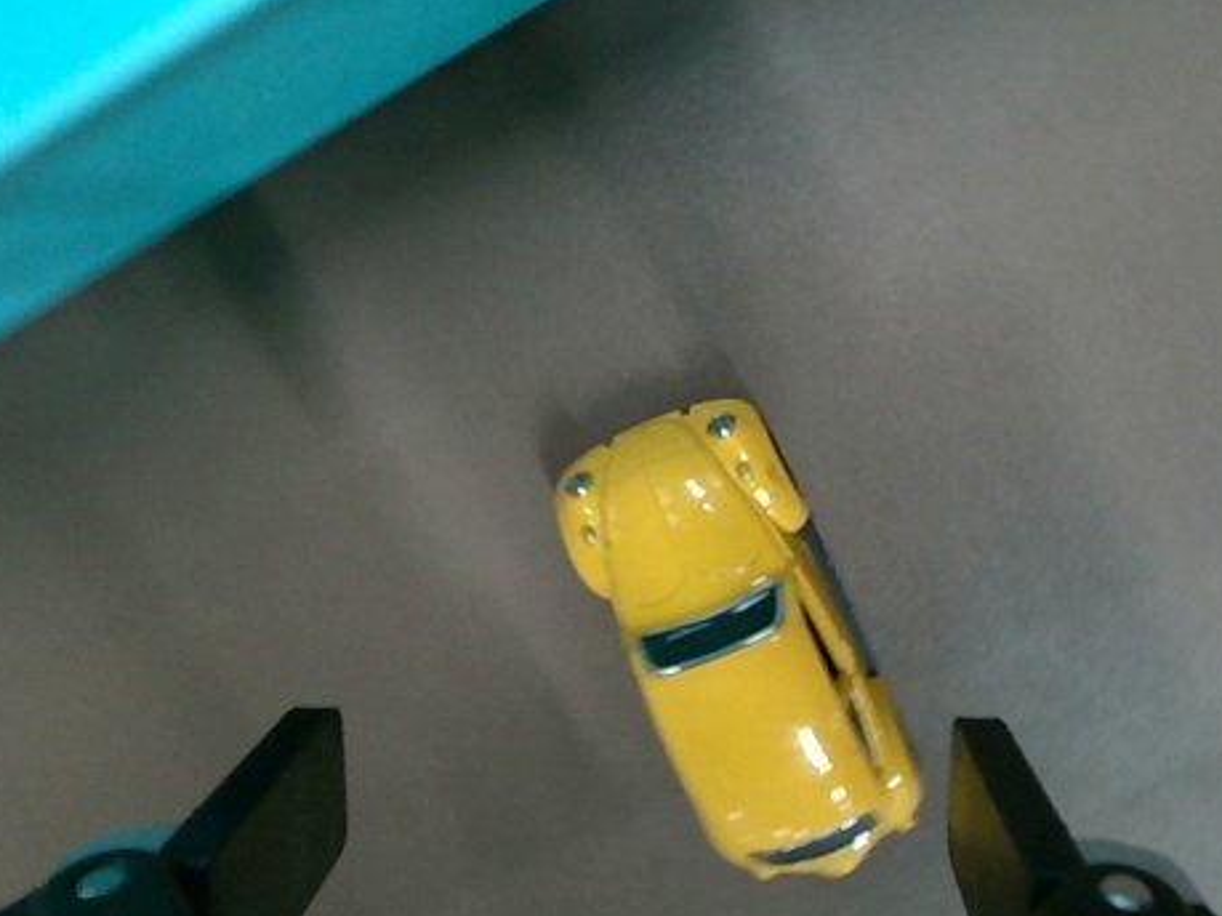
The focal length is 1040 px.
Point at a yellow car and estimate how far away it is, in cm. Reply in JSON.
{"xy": [741, 640], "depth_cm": 19.4}
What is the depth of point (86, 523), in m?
0.230
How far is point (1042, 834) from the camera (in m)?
0.118
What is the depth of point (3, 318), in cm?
20.2
